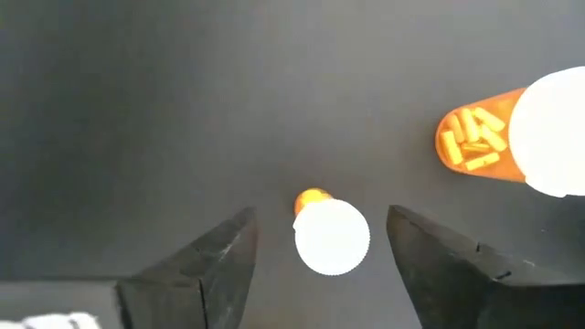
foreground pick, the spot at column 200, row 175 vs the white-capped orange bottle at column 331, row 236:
white-capped orange bottle at column 331, row 236
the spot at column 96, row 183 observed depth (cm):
15.9
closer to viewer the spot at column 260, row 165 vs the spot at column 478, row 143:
spot at column 478, row 143
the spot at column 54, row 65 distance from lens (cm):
15.7
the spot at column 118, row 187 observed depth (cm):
16.0
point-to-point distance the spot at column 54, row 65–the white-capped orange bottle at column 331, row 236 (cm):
17.1
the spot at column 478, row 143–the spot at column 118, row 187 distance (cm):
18.3
